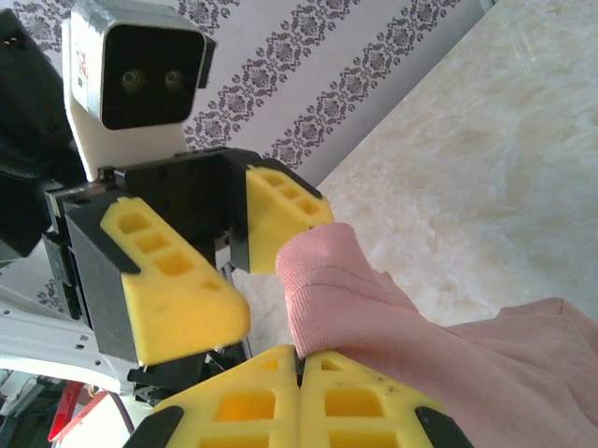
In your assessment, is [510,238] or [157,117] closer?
[157,117]

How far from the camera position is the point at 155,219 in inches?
5.16

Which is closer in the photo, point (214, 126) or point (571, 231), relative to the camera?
point (571, 231)

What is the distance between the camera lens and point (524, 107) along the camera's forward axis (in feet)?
1.488

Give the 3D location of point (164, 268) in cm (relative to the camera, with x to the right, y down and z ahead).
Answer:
(-4.3, 1.3, 11.7)

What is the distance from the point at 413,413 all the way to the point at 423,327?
2.00 inches

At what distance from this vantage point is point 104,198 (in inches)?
5.45

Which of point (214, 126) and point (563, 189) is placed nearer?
point (563, 189)

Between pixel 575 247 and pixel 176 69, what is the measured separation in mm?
347

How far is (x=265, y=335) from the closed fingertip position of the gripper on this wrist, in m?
0.464

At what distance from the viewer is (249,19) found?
585mm

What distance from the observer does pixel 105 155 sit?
0.159 metres

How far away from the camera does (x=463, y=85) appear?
569 millimetres

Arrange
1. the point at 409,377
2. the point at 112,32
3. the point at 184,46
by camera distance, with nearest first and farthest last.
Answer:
the point at 409,377 < the point at 112,32 < the point at 184,46

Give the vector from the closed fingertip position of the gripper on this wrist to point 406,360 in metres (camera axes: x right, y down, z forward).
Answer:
(0.029, 0.002, 0.009)

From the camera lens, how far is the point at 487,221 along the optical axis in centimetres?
39.5

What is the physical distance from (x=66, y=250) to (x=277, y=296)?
445 mm

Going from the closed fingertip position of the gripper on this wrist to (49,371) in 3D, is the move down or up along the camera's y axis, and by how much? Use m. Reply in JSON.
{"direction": "down", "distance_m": 0.120}

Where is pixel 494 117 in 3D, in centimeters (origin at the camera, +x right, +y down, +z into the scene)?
(25.8, -14.6, 48.1)

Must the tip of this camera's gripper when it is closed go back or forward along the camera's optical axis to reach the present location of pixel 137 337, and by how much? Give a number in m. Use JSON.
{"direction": "forward", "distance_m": 0.019}

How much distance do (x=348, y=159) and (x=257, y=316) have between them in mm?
324

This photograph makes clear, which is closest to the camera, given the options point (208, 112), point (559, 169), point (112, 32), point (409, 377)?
point (409, 377)

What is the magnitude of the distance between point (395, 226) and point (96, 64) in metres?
0.414

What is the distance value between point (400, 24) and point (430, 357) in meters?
0.702

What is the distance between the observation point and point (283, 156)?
701mm

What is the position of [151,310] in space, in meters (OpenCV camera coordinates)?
(-0.044, 0.025, 0.109)

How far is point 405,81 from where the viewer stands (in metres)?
0.701
